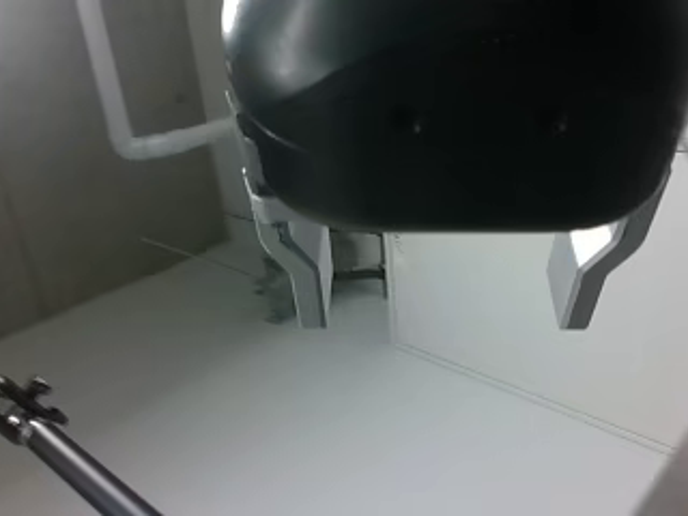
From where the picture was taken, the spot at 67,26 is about 2192 mm away.
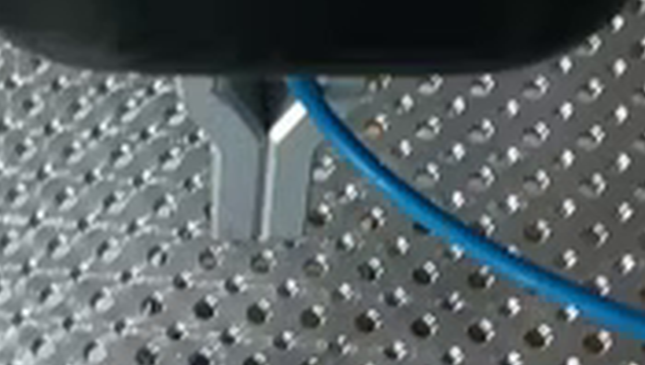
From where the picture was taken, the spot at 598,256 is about 429 mm away.
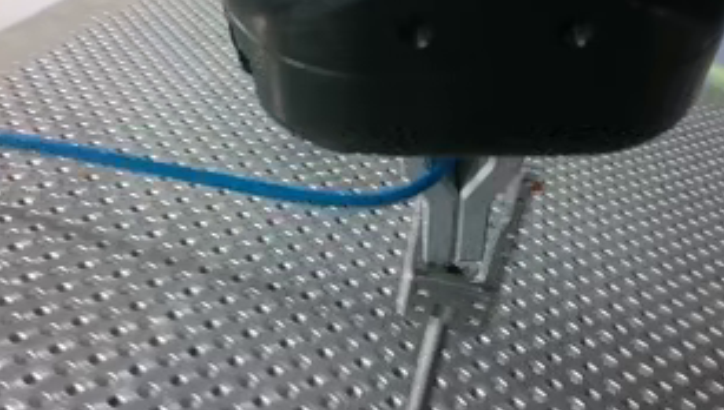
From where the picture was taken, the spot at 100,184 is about 467 mm away.
